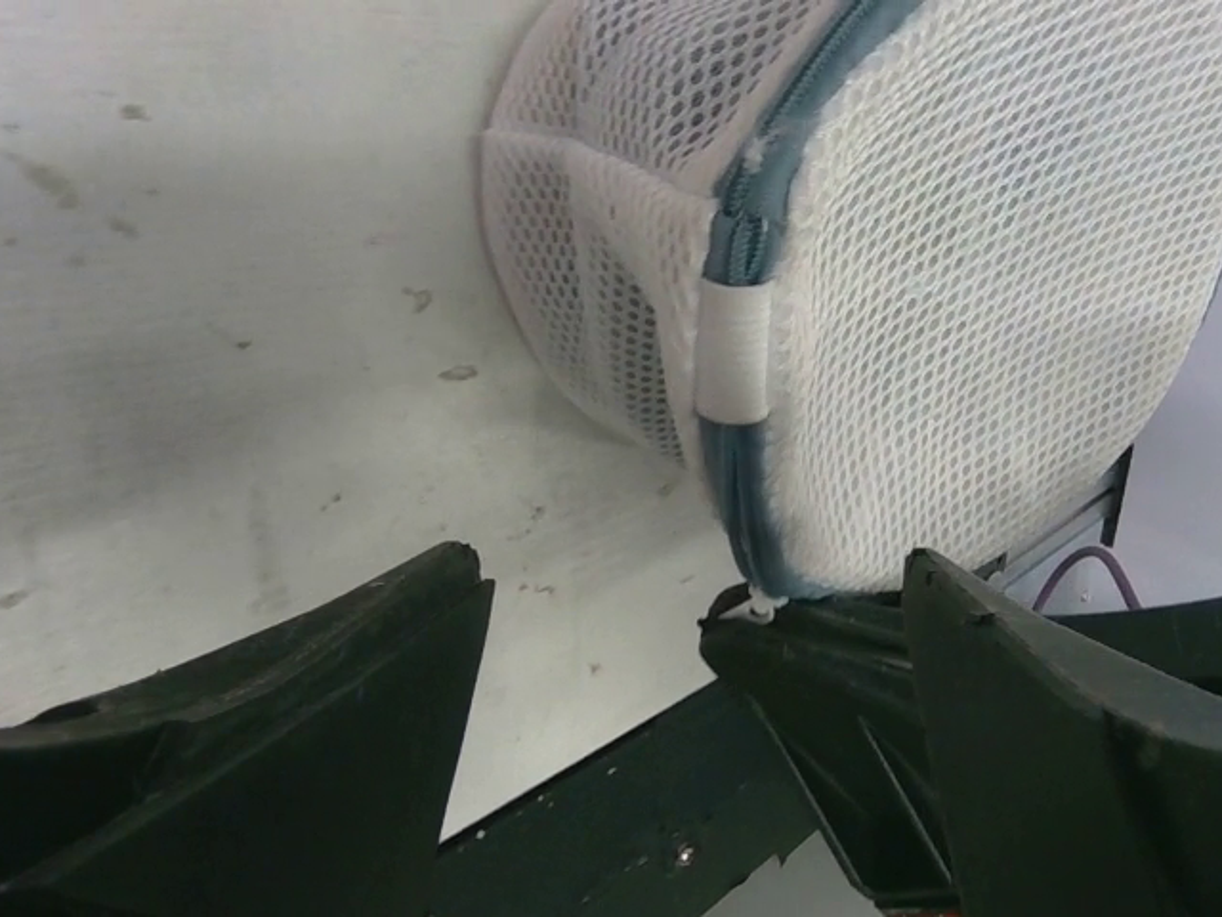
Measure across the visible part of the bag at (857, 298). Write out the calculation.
Actual size ≈ 18.3 cm
Edge pixels: (508, 298), (1209, 298)
Apparent size = 1209 - 508 = 701 px
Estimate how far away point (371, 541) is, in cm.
22.5
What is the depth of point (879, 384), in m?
0.165
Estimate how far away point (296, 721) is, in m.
0.083
